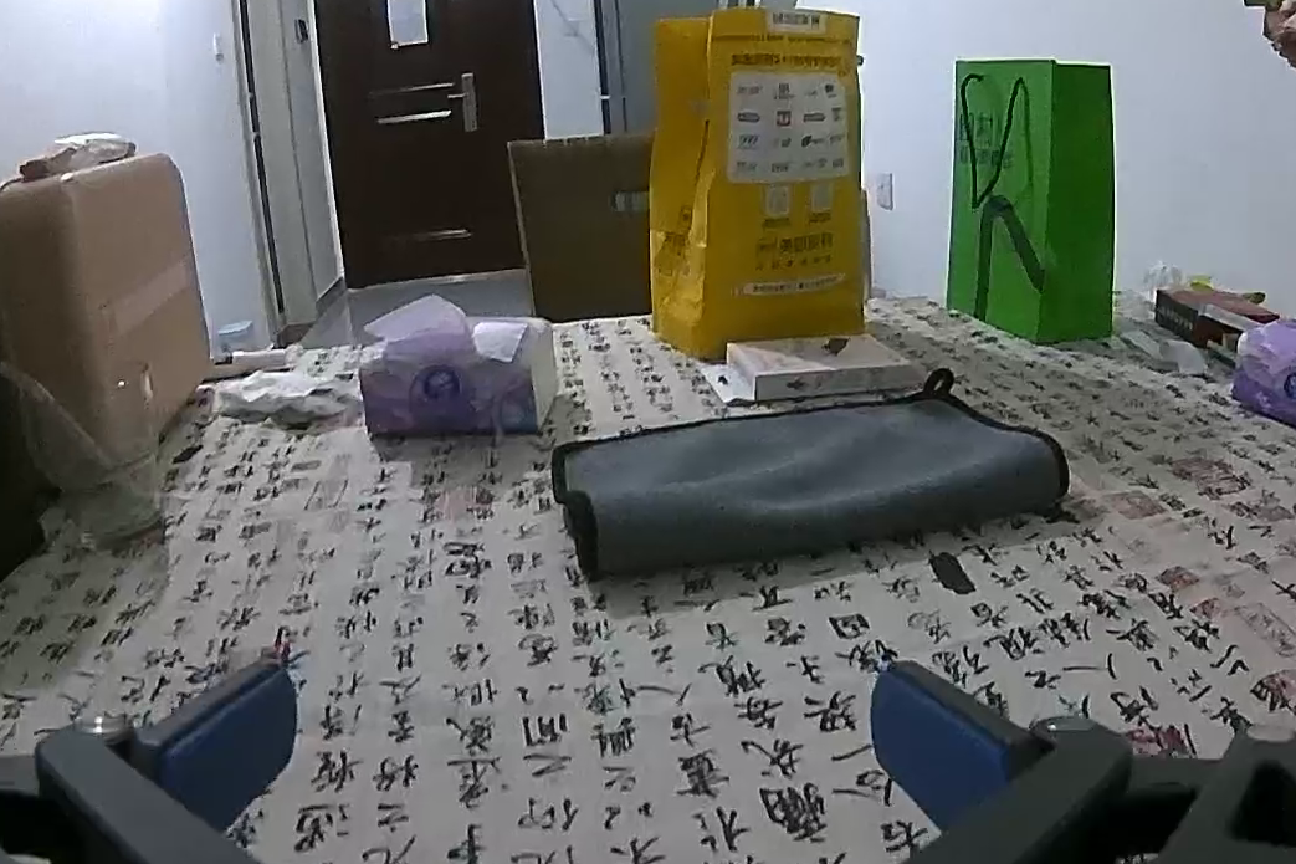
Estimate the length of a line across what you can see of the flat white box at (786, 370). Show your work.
Actual size: about 14.5 cm
Edges: (723, 375), (902, 362)
Apparent size = sqrt((902 - 723)^2 + (375 - 362)^2) = 179 px
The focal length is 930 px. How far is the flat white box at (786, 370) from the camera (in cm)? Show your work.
Depth = focal length * actual size / apparent size = 930 * 14.5 / 179 = 75.3 cm
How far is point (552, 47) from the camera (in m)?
4.57
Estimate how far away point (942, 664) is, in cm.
38.0
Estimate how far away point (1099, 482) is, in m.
0.53
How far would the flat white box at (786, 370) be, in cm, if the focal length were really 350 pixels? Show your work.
Depth = focal length * actual size / apparent size = 350 * 14.5 / 179 = 28.4 cm
